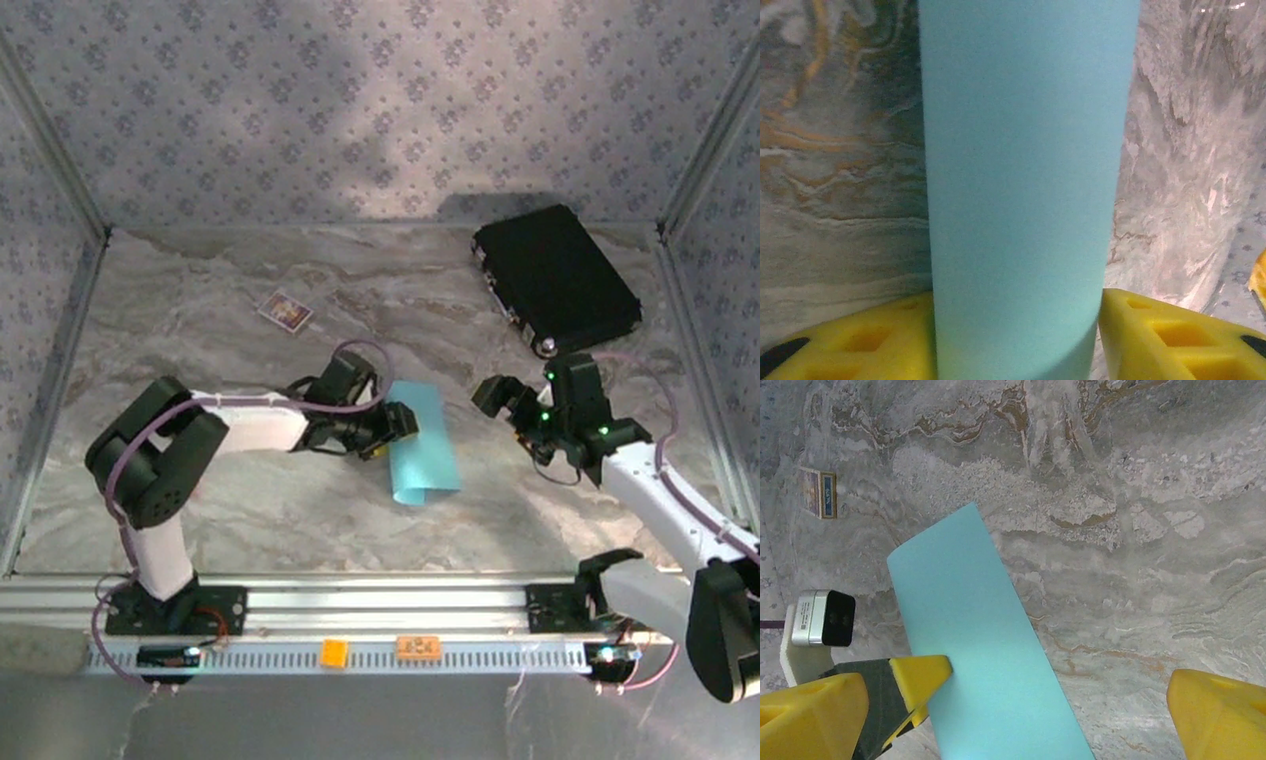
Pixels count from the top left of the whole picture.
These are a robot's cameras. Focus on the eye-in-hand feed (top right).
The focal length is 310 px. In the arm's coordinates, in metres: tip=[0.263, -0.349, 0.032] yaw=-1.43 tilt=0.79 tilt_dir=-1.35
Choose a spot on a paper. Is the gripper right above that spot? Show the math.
Paper: at (1021, 159)
Going straight down, the gripper lands at: (1021, 307)
Gap right in the picture ≈ -0.014 m
Gap up in the picture ≈ 0.052 m
Picture right, in the arm's axes = (cos(yaw), sin(yaw)) = (cos(-1.43), sin(-1.43)) = (0.140, -0.990)
Picture up, in the arm's axes = (-sin(yaw), cos(yaw)) = (0.990, 0.140)
Move = gap right × picture right + gap up × picture up = -0.014 × (0.140, -0.990) + 0.052 × (0.990, 0.140) = (0.050, 0.021) m
Goal = tip + move = (0.263, -0.349) + (0.050, 0.021) = (0.313, -0.328) m
Distance to move = √(0.050² + 0.021²) = 0.054 m
Lined up (within 0.02 m)? 0.054 ≥ 0.02, so no
